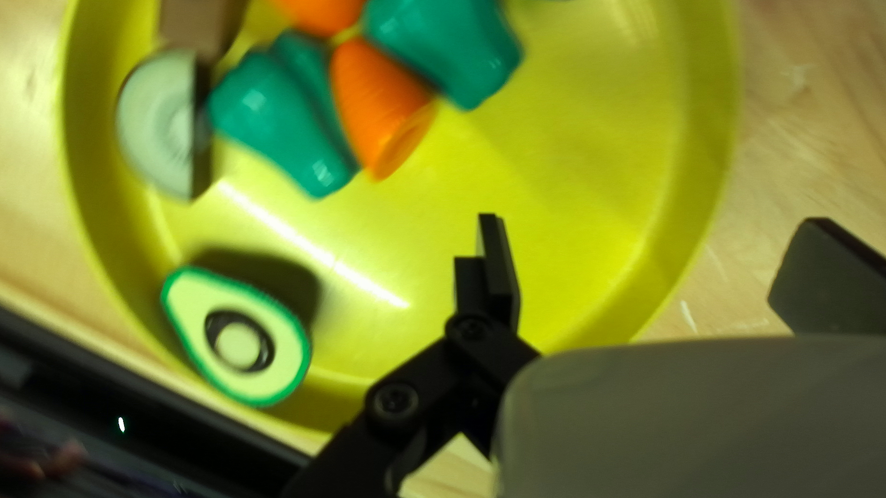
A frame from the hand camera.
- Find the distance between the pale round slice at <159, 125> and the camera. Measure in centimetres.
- 16.8 centimetres, roughly.
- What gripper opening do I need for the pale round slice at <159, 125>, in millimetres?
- About 26 millimetres across.
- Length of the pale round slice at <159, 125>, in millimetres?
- 46 millimetres end to end.
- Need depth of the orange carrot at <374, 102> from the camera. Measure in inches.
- 6.5 inches from the camera.
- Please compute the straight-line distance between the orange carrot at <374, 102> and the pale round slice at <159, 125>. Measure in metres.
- The distance is about 0.075 metres.
